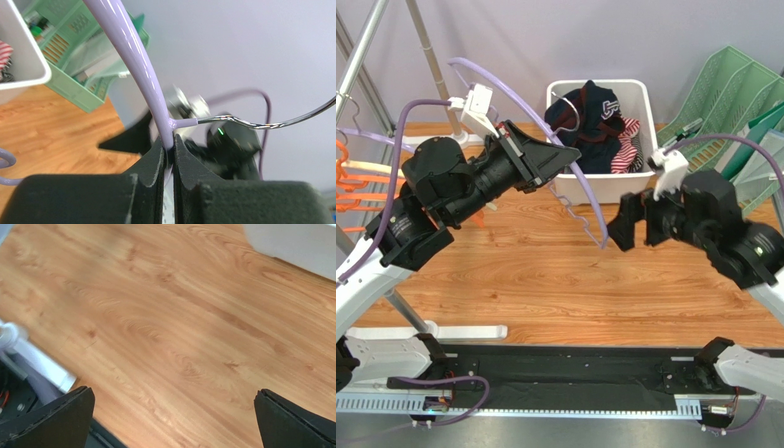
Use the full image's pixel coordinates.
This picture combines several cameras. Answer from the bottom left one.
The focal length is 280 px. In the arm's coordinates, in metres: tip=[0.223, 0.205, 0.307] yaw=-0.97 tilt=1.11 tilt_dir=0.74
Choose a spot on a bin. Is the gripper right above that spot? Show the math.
Bin: pixel (332, 253)
Spot straight below the gripper: (229, 407)
Offset right in the picture ≈ 0.139 m
Offset up in the picture ≈ 0.174 m
Picture right, in the arm's axes = (cos(yaw), sin(yaw)) = (cos(-0.97), sin(-0.97)) = (0.565, -0.825)
Picture up, in the arm's axes = (-sin(yaw), cos(yaw)) = (0.825, 0.565)
Move = offset right * picture right + offset up * picture up = 0.139 * (0.565, -0.825) + 0.174 * (0.825, 0.565) = (0.222, -0.016) m
Goal = tip + move = (0.223, 0.205) + (0.222, -0.016) = (0.445, 0.189) m
Length of the move = sqrt(0.222^2 + (-0.016)^2) = 0.223 m
Lined up (within 0.02 m)? 0.223 >= 0.02, so no
